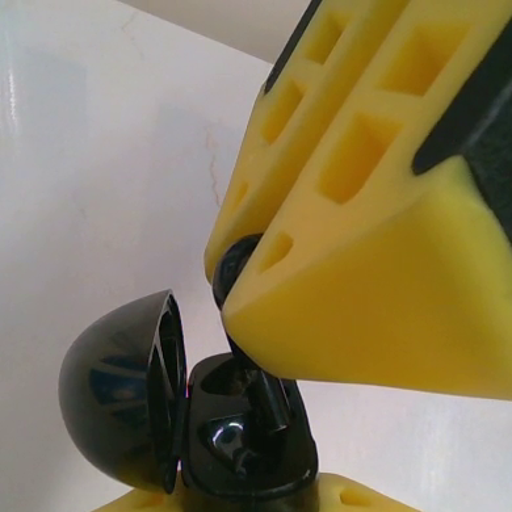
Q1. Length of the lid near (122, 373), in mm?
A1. 30

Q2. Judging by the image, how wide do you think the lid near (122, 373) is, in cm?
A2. 2.1

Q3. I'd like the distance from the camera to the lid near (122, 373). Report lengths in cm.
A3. 7.6

